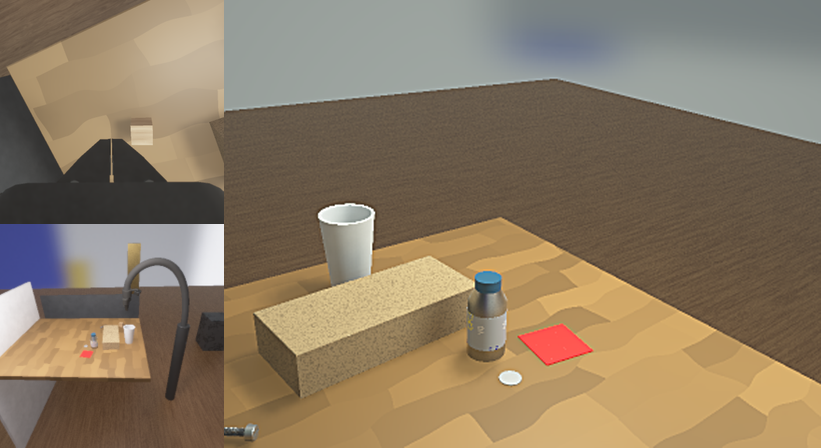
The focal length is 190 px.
How far back from the lens is the block at (142, 131), in millimeters?
=> 254 millimeters
Which is at a greater distance from the camera, the point at (161, 146) or the point at (171, 62)?
=> The point at (161, 146)
Judging by depth only, is the point at (210, 178) nearer to the viewer than the point at (26, 7)?
=> Yes
Who is nearer to the camera, the point at (74, 18) or the point at (134, 122)?
=> The point at (134, 122)
Depth of the point at (196, 175) from the viewer, in millimeters?
=> 297 millimeters
How far is the block at (142, 131) from the point at (171, 62), in millimeters?
=> 96 millimeters
Taking depth into account, what's the distance between the point at (196, 175) and the point at (74, 18), in millimeters?
=> 921 millimeters
